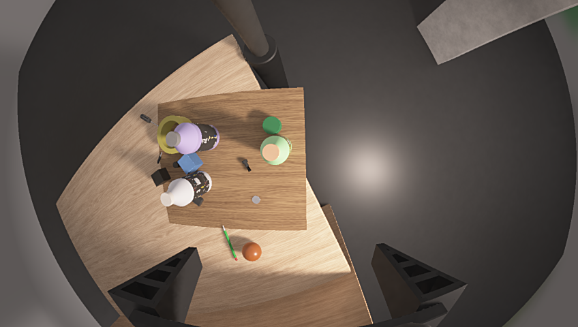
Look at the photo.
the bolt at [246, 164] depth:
0.523 m
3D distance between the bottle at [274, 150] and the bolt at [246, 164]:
0.182 m
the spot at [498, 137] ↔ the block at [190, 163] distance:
2.071 m
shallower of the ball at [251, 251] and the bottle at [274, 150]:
the bottle
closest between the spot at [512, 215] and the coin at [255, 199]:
the coin at [255, 199]
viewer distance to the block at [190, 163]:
0.496 m
